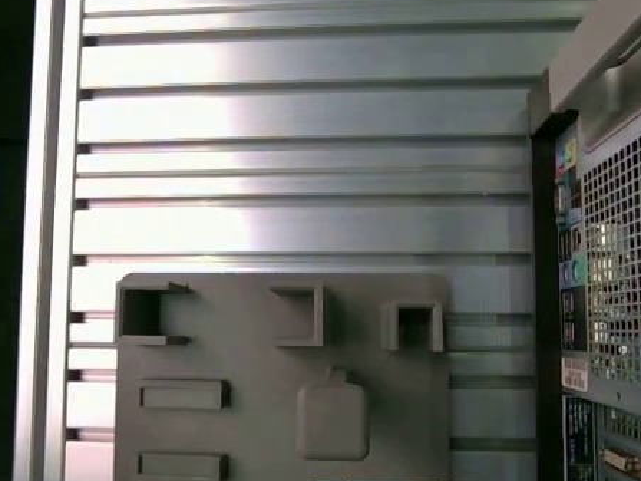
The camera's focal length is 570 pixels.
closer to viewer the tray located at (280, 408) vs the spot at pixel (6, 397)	tray located at (280, 408)
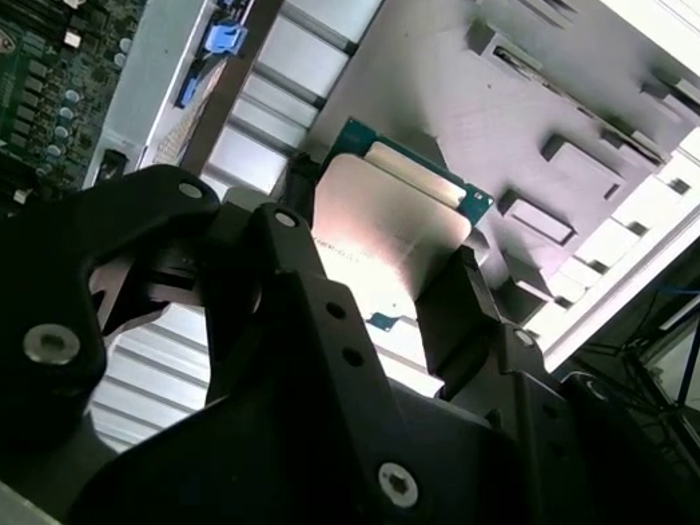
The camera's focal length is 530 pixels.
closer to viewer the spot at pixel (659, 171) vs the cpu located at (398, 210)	cpu located at (398, 210)
